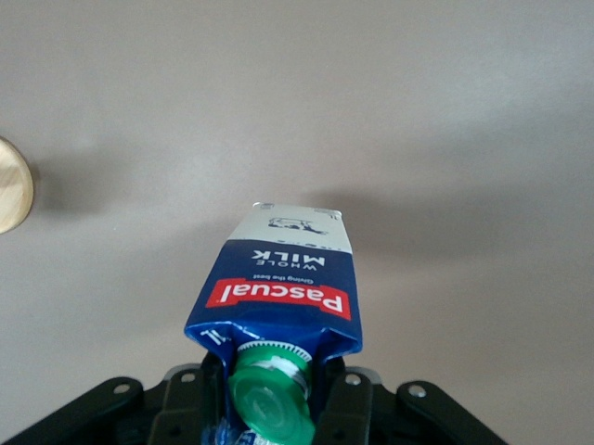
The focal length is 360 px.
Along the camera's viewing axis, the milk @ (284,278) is 15.0 centimeters out.
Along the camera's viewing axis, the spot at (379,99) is 40.6 centimeters out.
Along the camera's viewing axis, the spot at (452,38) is 39.0 centimeters out.
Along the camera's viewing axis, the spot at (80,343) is 48.0 centimeters out.
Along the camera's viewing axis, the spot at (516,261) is 42.8 centimeters out.
